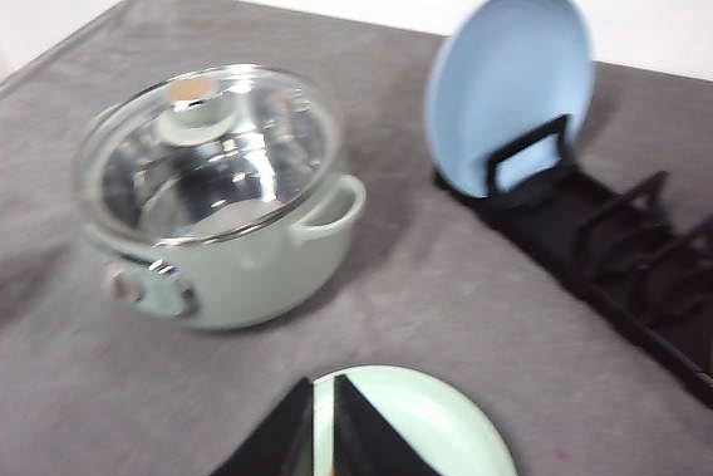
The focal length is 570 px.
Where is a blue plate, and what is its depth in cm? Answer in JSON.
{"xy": [514, 69], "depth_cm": 57.1}
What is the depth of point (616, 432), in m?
0.439
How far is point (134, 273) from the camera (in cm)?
45.6
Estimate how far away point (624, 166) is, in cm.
62.2
